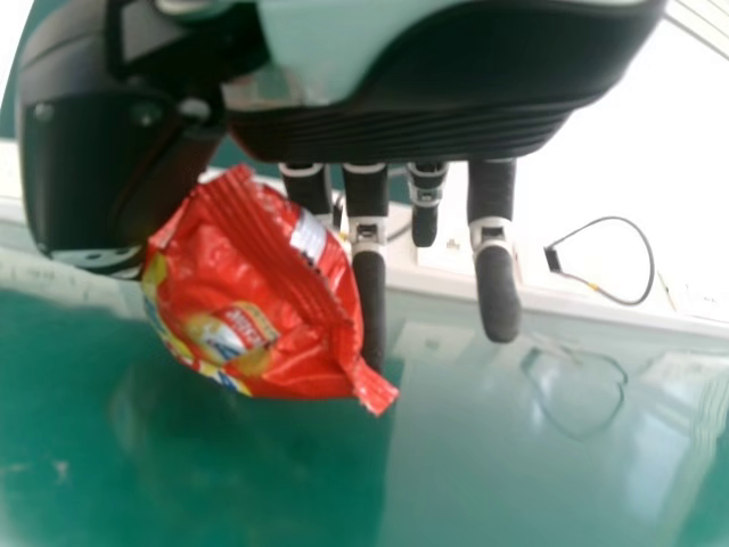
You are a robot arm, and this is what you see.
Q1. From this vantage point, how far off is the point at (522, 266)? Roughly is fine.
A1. 53cm.

